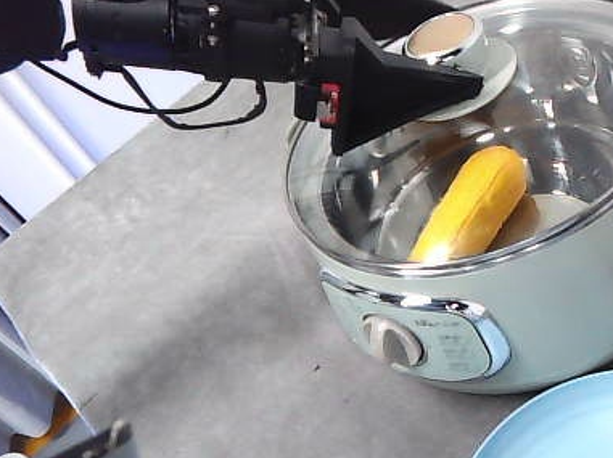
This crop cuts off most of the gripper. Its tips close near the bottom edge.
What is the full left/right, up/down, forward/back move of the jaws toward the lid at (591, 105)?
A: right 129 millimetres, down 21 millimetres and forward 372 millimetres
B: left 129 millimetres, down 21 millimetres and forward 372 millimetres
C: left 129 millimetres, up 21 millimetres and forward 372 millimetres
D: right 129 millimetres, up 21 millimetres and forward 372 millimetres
D
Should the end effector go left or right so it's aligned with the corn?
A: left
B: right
B
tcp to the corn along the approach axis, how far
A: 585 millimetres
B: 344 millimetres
B
